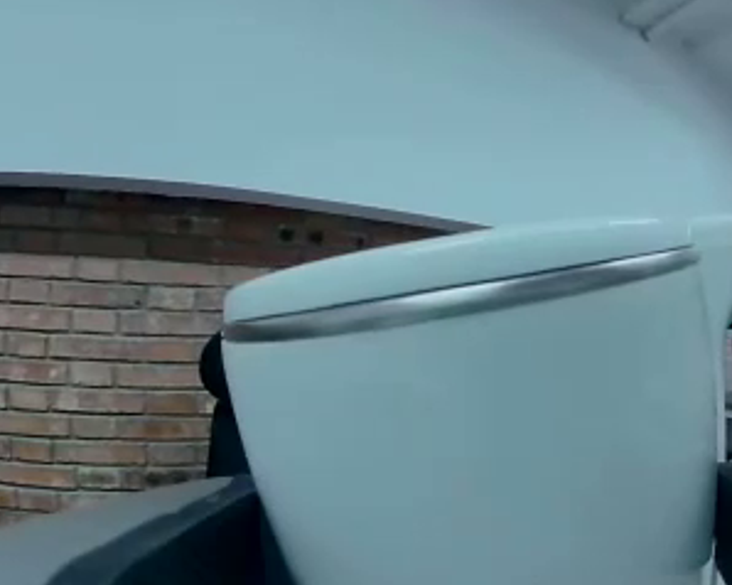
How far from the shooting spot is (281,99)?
874mm

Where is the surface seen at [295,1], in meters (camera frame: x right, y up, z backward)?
(-0.243, 0.796, -0.923)

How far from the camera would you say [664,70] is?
1.42m

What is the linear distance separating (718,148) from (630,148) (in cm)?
106.2

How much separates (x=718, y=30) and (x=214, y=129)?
2497 mm

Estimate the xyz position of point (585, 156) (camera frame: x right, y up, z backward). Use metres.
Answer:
(0.773, 0.519, -1.148)

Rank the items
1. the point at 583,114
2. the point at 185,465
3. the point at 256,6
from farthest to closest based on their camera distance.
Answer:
1. the point at 583,114
2. the point at 256,6
3. the point at 185,465

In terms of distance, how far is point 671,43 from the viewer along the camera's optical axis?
140.8cm

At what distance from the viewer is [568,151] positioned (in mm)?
1123

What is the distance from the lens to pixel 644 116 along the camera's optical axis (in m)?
1.31

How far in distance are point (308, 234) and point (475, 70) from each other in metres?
0.75

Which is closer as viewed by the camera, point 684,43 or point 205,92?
point 205,92

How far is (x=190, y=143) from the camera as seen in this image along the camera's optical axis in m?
0.80

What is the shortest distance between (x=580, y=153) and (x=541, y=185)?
285mm

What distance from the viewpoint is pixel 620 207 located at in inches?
45.70

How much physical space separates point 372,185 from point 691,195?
64.97 inches

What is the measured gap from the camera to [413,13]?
1022 millimetres

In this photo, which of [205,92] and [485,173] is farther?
[485,173]

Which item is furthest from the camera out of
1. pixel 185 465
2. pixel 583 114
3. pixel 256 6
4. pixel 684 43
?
pixel 684 43

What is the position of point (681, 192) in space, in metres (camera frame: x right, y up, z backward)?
(1.468, 0.510, -1.317)

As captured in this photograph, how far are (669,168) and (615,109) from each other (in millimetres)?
428

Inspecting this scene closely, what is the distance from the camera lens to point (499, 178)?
40.04 inches

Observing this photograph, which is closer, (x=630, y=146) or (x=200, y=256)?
(x=200, y=256)
